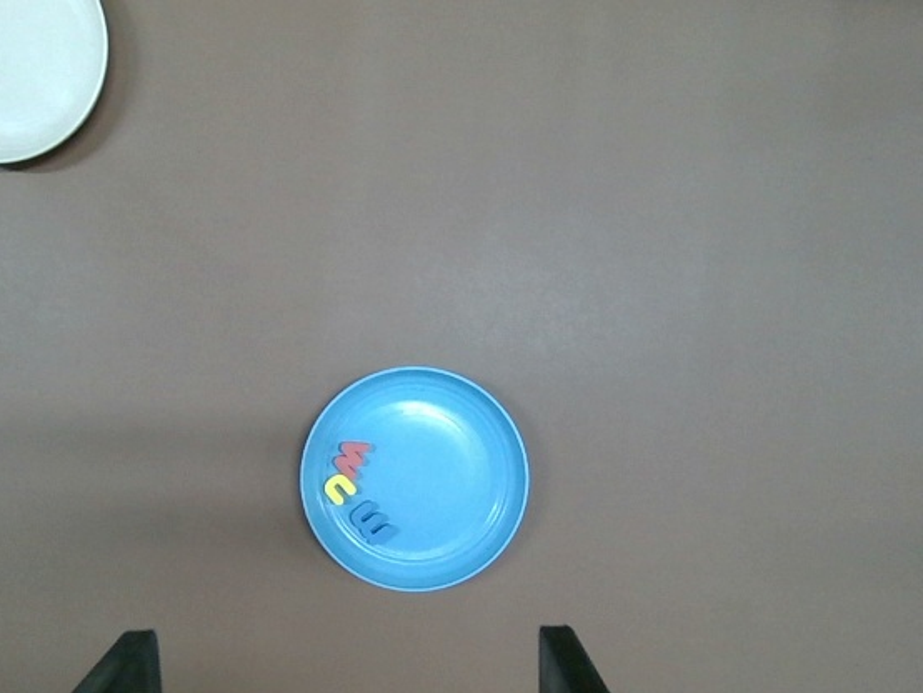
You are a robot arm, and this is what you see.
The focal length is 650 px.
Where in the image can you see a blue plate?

column 440, row 450

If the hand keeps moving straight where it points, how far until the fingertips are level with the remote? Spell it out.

no remote in this image

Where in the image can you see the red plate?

not in view

